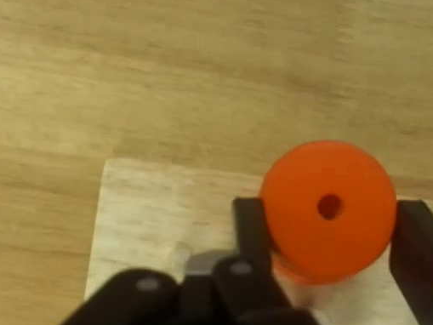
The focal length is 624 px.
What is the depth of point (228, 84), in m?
0.212
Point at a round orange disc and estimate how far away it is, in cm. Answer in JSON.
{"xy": [329, 242], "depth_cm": 16.0}
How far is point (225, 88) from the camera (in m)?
0.212
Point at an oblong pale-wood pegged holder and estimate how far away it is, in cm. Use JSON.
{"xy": [146, 217], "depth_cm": 20.3}
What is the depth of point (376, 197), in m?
0.161
